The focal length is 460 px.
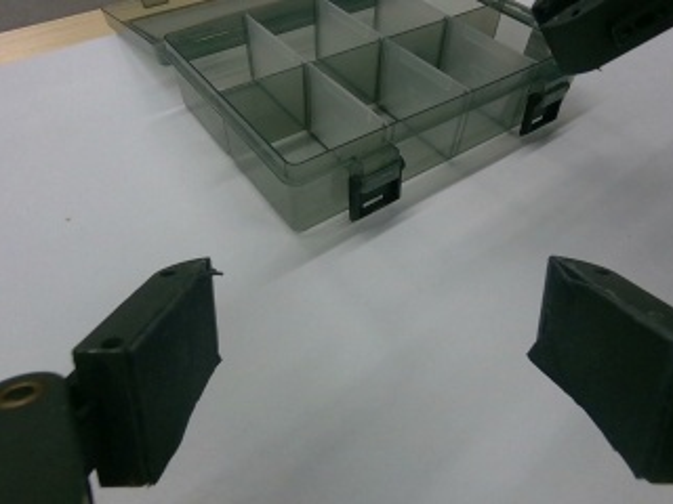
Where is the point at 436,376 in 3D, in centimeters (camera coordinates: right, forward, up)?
(3.7, 16.9, -4.6)

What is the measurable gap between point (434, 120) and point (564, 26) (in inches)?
2.51

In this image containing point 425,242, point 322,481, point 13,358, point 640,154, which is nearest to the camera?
point 322,481

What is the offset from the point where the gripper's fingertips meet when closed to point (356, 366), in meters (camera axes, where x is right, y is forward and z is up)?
(-0.004, 0.057, -0.035)

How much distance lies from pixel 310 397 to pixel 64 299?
109mm

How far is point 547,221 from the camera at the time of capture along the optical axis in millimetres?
221

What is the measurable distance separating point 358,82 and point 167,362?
0.22m

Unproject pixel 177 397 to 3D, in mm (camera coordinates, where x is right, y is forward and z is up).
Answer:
(-25, 73, -23)

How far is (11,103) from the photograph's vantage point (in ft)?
0.89

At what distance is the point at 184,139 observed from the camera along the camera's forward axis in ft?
0.83

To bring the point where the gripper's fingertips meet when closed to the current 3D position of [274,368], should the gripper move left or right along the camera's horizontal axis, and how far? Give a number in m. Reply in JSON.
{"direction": "left", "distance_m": 0.034}

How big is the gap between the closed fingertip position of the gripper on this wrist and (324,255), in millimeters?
92

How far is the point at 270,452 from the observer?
0.15 metres

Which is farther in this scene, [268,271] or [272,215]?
[272,215]

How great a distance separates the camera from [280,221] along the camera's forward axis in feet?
0.71

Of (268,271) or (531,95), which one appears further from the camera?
(531,95)

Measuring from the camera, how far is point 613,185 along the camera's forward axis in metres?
0.24

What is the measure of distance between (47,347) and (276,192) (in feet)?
0.35

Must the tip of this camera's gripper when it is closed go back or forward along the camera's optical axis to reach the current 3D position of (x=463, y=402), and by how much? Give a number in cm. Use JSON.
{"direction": "forward", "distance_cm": 4.9}

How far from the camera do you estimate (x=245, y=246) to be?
0.674 ft

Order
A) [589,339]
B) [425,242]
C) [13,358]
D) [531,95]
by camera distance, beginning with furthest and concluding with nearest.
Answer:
[531,95] → [425,242] → [13,358] → [589,339]

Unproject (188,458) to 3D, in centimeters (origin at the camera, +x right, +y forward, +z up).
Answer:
(-4.8, 14.8, -6.7)

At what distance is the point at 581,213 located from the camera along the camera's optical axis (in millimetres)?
225

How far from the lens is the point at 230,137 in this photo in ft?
0.73

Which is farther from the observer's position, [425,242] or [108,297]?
[425,242]

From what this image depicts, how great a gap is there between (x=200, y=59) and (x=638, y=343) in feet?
0.83

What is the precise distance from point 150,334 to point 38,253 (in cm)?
17.1
